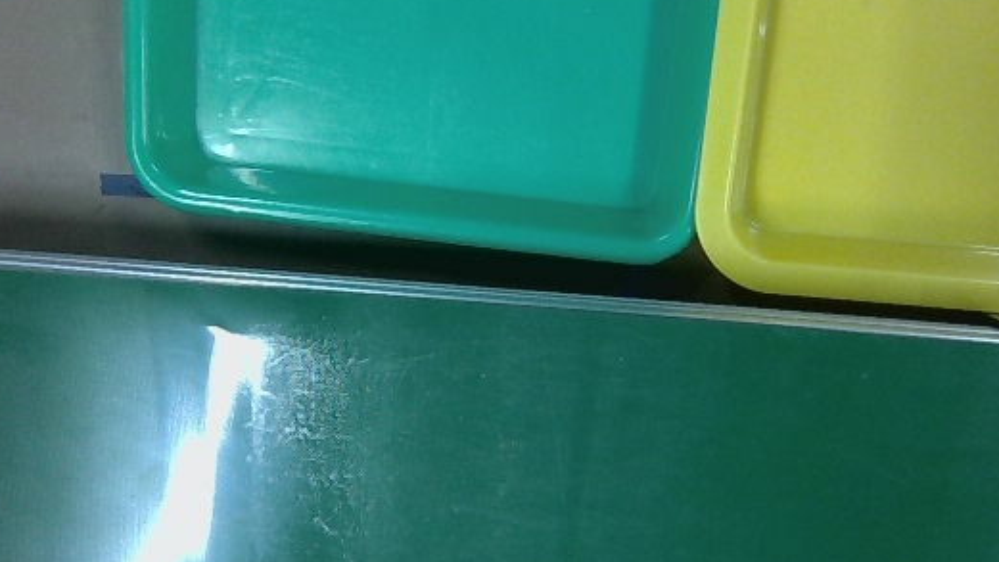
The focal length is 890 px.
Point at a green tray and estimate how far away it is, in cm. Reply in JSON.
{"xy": [461, 62], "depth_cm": 39.1}
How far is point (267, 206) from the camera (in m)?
0.388
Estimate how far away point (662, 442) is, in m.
0.361
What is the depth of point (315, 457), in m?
0.368
